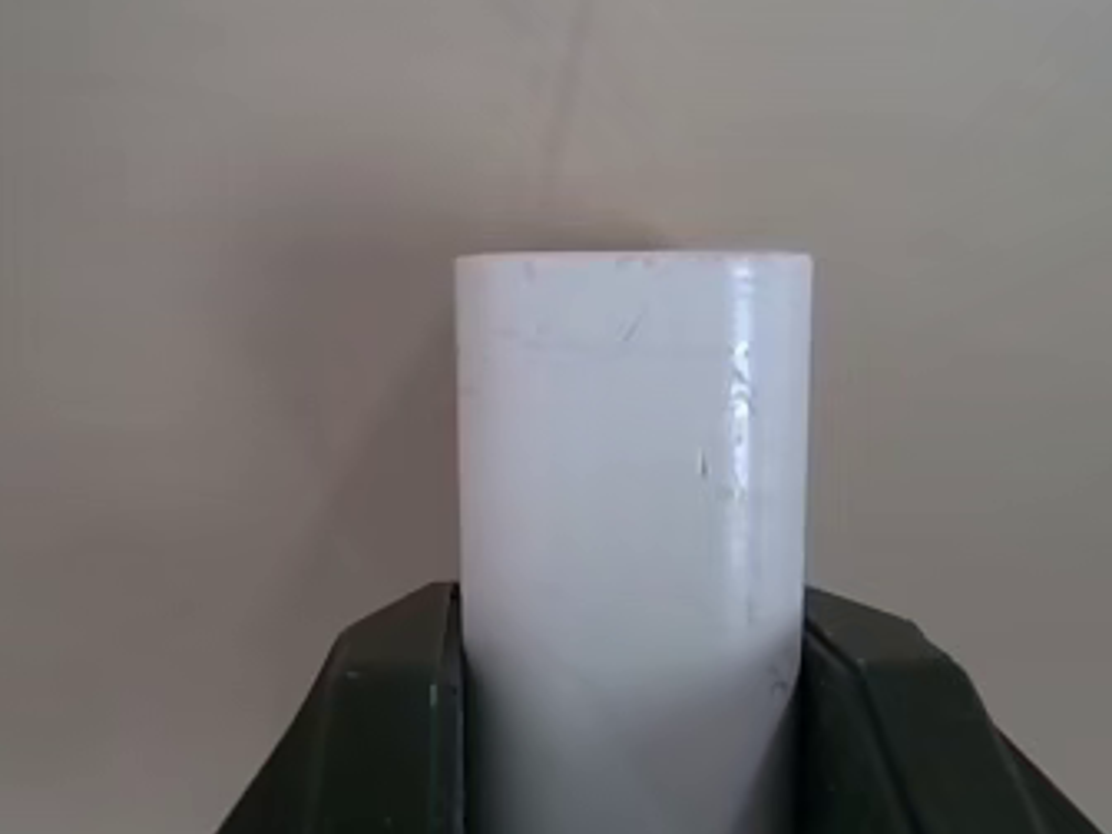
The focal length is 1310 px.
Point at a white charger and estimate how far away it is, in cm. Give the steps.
Pixel: (630, 603)
Edges: (464, 653), (799, 653)
Size in the image = 799 − 464 = 335 px
Real size ≈ 2.2 cm
Depth = focal length × real size / size in the image = 1310 × 2.2 / 335 = 8.6 cm
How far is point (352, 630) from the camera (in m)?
0.092
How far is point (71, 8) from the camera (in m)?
0.100
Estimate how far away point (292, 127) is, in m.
0.103
